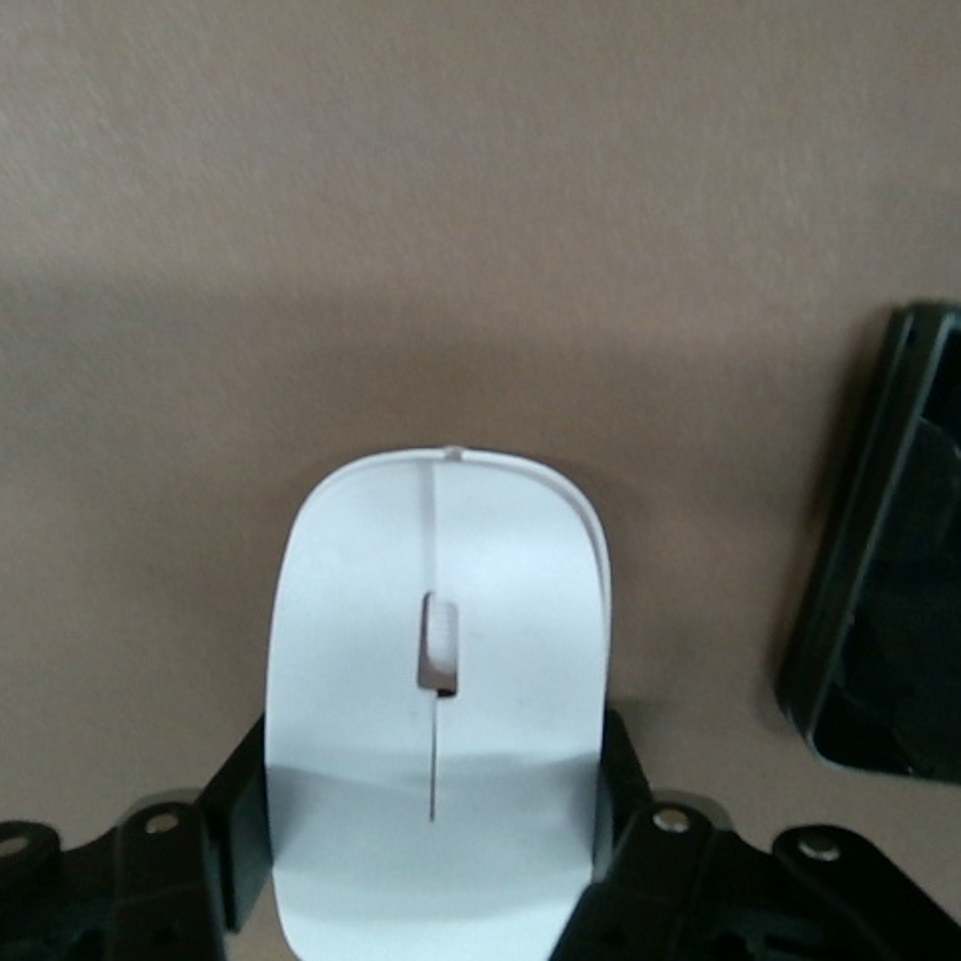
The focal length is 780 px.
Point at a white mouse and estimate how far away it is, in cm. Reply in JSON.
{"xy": [439, 639], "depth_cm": 12.2}
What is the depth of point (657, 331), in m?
0.132
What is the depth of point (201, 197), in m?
0.125
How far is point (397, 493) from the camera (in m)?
0.122
